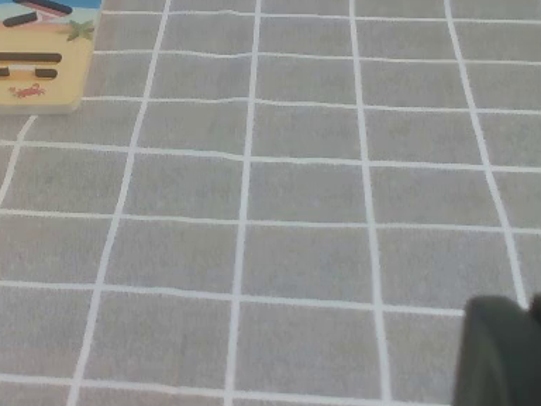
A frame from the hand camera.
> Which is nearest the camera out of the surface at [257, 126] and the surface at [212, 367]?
the surface at [212, 367]
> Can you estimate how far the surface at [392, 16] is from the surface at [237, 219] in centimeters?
about 17.1cm
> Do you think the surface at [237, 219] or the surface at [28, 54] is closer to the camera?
the surface at [237, 219]
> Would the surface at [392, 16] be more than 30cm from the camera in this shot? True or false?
true
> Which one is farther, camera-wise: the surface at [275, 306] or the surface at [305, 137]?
the surface at [305, 137]
